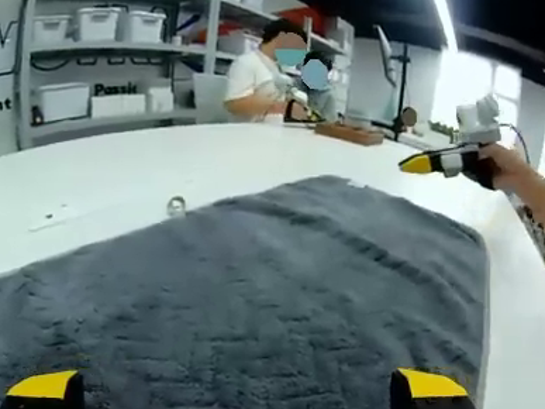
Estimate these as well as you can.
| closest between the spot at pixel (197, 371) and the spot at pixel (140, 92) | The spot at pixel (197, 371). |
| straight-line distance the spot at pixel (461, 76) to the spot at pixel (197, 371) | 5.93 metres. |
| depth to the spot at pixel (409, 216) | 0.43 metres. |
| direct distance the spot at pixel (140, 92)–the spot at pixel (409, 216) | 2.75 metres. |
| the spot at pixel (449, 85) distance to camera | 4.44 metres. |
| the spot at pixel (289, 96) depth estimate | 1.53 metres. |
| the spot at pixel (449, 85)–the spot at pixel (289, 96) distance | 4.60 metres. |
